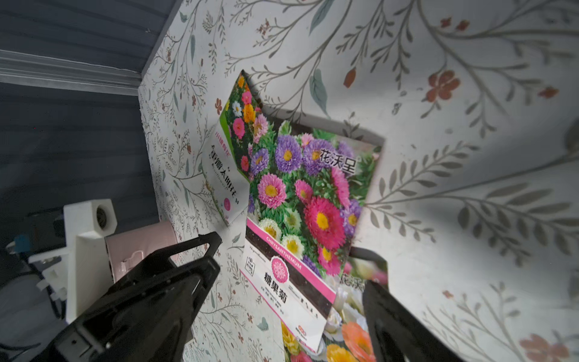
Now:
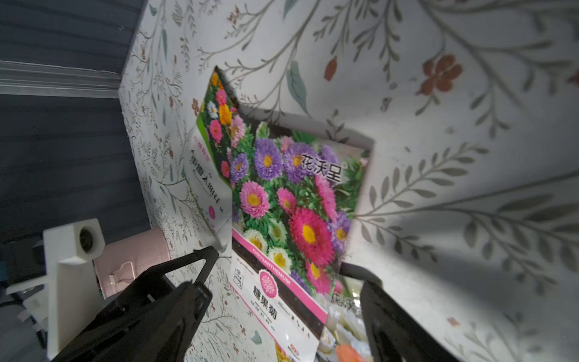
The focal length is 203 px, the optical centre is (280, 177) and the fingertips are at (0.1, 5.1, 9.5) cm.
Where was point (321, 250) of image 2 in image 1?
[333, 235]
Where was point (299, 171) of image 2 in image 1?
[317, 164]
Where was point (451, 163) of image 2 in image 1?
[449, 158]
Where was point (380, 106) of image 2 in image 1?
[391, 110]
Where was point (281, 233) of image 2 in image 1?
[295, 222]
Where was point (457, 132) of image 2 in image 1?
[454, 133]
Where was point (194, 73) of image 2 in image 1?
[220, 76]
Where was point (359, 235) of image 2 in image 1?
[368, 221]
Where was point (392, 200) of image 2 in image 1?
[399, 190]
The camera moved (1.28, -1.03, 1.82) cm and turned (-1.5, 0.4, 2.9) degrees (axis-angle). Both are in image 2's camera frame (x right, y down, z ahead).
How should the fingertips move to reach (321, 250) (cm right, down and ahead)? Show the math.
In image 1: (333, 235)
Lens distortion: small
Corrected for the turn = (333, 235) rotated by (1.5, -0.4, -2.9) degrees = (334, 227)
Shift in y = 227 − 250 = -23 px
Pixels from centre = 227 − 177 = 50 px
Depth = (focal length × move down − pixels from centre × move ahead) / shift = (203 × (-1.03) − 50 × 1.82) / (-23) = (-209.09 − 91) / (-23) = -300.09 / (-23) = 13.0 cm
Right of the camera ≈ 2.6 cm
Down from the camera ≈ 4.4 cm
From the fingertips = (right, down, depth) − fingertips = (2.6, 4.4, 13.0) − (0.1, 5.1, 9.5) = (2.5, -0.7, 3.5) cm
Between the fingers? no
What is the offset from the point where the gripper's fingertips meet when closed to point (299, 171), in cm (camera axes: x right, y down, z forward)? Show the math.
In image 1: (317, 164)
Lens distortion: small, but non-square pixels can throw off triangulation
Depth ≈ 13.3 cm
Right of the camera = (x − centre x) × depth / focal length = (299 − 280) × 13.3 / 203 = 1.2 cm
Down from the camera = (y − centre y) × depth / focal length = (171 − 177) × 13.3 / 203 = -0.4 cm
From the fingertips = (right, down, depth) − fingertips = (1.2, -0.4, 13.3) − (0.1, 5.1, 9.5) = (1.1, -5.5, 3.8) cm
Between the fingers? no
